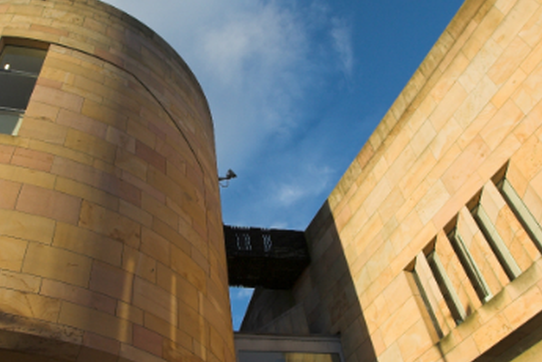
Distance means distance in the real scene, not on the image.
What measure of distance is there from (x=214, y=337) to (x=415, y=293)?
6296mm

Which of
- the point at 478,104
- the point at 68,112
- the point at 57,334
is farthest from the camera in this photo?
the point at 478,104

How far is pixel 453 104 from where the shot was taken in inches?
582

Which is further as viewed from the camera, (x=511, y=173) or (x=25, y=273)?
(x=511, y=173)

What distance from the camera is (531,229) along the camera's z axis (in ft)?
37.9

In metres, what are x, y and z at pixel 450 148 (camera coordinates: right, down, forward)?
(4.86, -0.82, 14.38)

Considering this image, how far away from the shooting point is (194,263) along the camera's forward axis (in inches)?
454

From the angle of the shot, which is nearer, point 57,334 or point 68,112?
point 57,334

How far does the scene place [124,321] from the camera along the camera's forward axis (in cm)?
854

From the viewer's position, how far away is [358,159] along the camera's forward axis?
1850 centimetres

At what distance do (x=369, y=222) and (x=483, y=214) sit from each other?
180 inches

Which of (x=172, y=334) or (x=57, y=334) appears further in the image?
(x=172, y=334)

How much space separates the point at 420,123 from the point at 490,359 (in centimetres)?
717

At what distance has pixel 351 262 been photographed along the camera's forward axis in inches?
691

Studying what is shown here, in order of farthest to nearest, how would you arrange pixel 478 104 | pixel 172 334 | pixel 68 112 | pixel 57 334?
pixel 478 104
pixel 68 112
pixel 172 334
pixel 57 334

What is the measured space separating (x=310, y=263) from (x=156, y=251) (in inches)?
435

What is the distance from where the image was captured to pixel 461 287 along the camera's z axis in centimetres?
1298

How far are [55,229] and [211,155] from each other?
28.1 feet

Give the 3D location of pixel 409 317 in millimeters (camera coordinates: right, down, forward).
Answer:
(3828, 3814, 14108)

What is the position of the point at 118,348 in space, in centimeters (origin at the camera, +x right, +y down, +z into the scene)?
(-251, 276, 803)

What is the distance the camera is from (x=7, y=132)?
1070 cm

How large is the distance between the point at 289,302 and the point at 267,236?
127 inches

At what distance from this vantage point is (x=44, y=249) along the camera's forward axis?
27.9 feet
